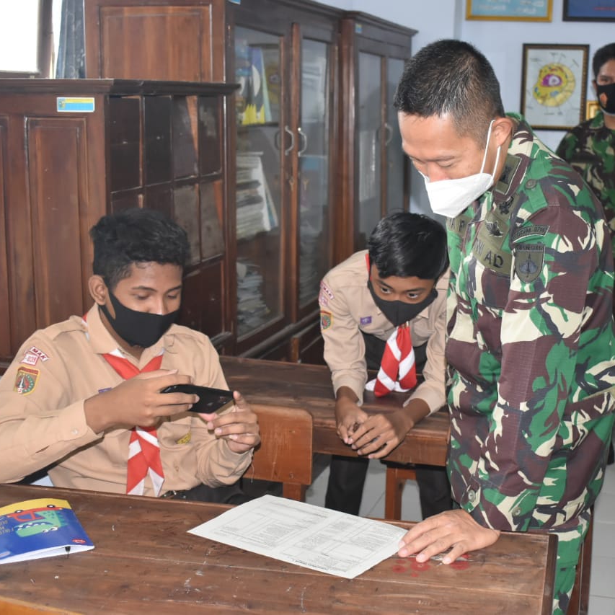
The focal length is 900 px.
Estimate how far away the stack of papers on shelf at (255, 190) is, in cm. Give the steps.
Endpoints: (256, 151), (257, 234)
True size ≈ 34.5 cm
Apparent size = √((257 − 256)² + (234 − 151)²) = 83 px
Distance from the camera = focal length × true size / apparent size = 900 × 34.5 / 83 = 374.1 cm
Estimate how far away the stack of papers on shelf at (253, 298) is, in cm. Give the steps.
Endpoints: (242, 260), (244, 335)
True size ≈ 31.8 cm
Apparent size = √((244 − 242)² + (335 − 260)²) = 75 px
Distance from the camera = focal length × true size / apparent size = 900 × 31.8 / 75 = 381.6 cm
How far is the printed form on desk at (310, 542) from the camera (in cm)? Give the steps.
Endpoints: (188, 531), (405, 533)
True size ≈ 39.4 cm
Apparent size = √((405 − 188)² + (533 − 531)²) = 217 px
Distance from the camera = focal length × true size / apparent size = 900 × 39.4 / 217 = 163.4 cm
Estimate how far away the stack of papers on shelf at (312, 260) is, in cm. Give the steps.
Endpoints: (307, 220), (307, 304)
True size ≈ 41.2 cm
Apparent size = 304 − 220 = 84 px
Distance from the camera = focal length × true size / apparent size = 900 × 41.2 / 84 = 441.4 cm
